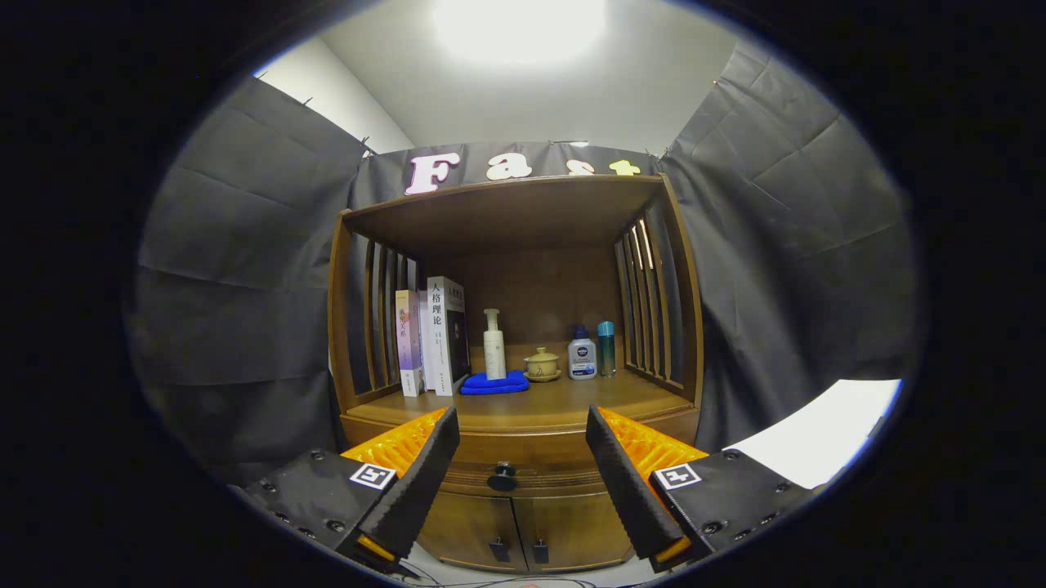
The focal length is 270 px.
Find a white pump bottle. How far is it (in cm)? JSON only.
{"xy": [492, 336], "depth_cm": 57.7}
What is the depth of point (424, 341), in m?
0.511
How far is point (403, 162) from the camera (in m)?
1.288
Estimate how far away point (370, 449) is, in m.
0.085
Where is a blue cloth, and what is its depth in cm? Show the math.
Pixel: (513, 382)
Edge pixels: (462, 386), (528, 379)
Size in pixels = sqrt((528 - 462)**2 + (386 - 379)**2) = 66 px
Actual size ~ 13.3 cm
Distance from the camera = focal length * actual size / size in pixels = 270 * 13.3 / 66 = 54.4 cm
